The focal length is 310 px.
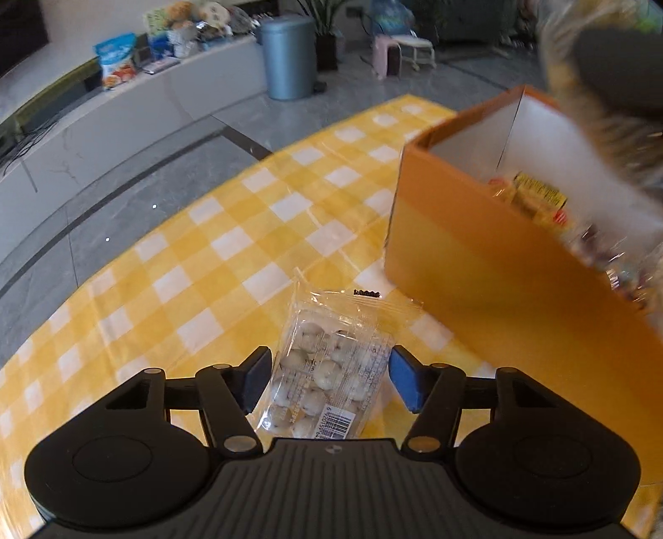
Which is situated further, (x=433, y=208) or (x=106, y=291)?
(x=106, y=291)

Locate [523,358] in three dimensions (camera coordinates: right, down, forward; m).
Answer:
(0.098, 0.044, 0.134)

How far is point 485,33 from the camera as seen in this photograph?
83.97 inches

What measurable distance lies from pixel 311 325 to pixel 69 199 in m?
1.394

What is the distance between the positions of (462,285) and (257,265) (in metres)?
0.129

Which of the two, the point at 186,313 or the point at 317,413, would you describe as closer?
the point at 317,413

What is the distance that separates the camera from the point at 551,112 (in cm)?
20.1

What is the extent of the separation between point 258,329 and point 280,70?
1.332 meters

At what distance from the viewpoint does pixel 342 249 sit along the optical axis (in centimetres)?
21.2

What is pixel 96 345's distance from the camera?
169 mm

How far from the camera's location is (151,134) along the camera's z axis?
109.9 centimetres

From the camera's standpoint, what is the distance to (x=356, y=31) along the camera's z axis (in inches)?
66.99

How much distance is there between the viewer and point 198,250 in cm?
21.5

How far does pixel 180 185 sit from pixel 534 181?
97.1cm

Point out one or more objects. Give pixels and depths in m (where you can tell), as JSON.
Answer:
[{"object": "orange box", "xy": [491, 267], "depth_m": 0.122}, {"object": "blurred furry sleeve", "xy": [604, 103]}, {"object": "yellow checked tablecloth", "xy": [214, 250], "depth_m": 0.215}]

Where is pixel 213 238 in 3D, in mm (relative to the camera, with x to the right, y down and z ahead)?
(-87, -24, 222)

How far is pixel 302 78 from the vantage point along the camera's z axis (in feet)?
3.991

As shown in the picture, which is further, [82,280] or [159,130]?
[159,130]
